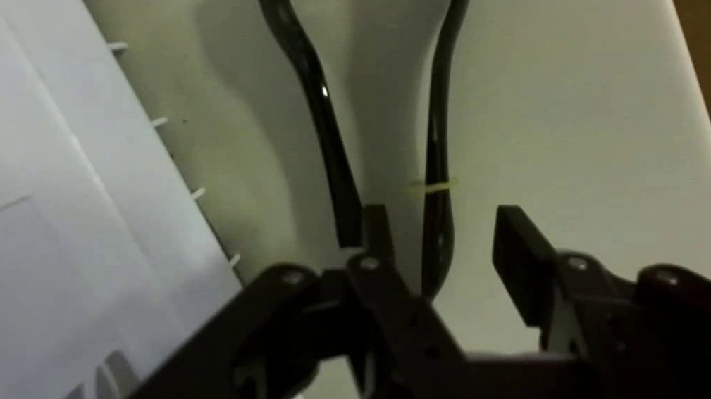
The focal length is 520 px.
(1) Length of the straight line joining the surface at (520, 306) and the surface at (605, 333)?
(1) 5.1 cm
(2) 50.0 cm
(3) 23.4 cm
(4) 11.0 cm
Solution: 1
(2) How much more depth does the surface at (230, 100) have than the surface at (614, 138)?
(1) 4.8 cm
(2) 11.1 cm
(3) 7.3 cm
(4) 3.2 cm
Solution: 4
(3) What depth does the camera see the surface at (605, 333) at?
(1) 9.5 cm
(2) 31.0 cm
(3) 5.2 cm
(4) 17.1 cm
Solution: 1
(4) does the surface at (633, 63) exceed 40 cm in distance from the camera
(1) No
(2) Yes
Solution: 1
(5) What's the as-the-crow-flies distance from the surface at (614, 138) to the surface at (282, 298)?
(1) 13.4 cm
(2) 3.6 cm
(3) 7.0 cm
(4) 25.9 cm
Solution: 1
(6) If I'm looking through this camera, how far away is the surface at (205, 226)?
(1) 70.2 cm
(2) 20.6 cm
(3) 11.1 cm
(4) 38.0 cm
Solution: 2
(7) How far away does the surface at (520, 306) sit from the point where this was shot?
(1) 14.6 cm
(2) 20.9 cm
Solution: 1
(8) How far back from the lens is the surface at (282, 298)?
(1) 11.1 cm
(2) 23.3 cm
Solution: 1
